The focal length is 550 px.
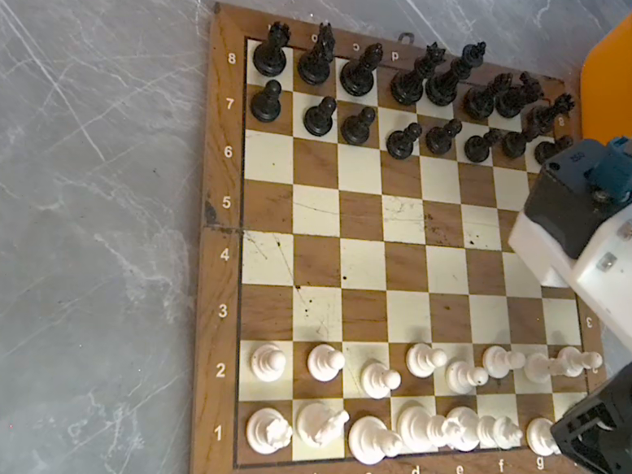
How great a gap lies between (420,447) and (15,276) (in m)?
0.203

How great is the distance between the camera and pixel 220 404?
0.251 meters

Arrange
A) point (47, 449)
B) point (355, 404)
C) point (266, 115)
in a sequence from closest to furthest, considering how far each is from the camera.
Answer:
point (47, 449) → point (355, 404) → point (266, 115)

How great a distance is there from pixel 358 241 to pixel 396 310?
4.0 centimetres

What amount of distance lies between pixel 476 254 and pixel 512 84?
0.399 ft

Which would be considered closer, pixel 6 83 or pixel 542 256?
pixel 542 256

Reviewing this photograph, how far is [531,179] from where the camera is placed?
34.1cm

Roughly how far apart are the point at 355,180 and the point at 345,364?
0.306ft

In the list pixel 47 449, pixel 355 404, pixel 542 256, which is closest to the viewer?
pixel 542 256

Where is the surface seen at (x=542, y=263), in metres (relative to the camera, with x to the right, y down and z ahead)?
(0.091, 0.010, 0.214)

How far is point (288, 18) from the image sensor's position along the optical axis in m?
0.315

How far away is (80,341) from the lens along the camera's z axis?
0.838 ft

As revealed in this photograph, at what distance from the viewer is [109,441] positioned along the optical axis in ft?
0.817

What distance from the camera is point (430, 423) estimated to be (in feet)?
0.868

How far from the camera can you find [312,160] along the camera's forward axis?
0.972 ft

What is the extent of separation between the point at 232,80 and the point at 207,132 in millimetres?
31

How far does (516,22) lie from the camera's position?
1.292 ft

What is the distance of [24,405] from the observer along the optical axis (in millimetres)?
243

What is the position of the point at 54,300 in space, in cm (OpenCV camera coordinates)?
(-11.8, 2.7, 25.6)

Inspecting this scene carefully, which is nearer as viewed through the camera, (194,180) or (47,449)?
(47,449)

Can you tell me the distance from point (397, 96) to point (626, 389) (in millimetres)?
191

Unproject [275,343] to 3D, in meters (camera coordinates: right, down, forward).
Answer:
(-0.019, 0.048, 0.265)

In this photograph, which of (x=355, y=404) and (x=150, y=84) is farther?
(x=150, y=84)
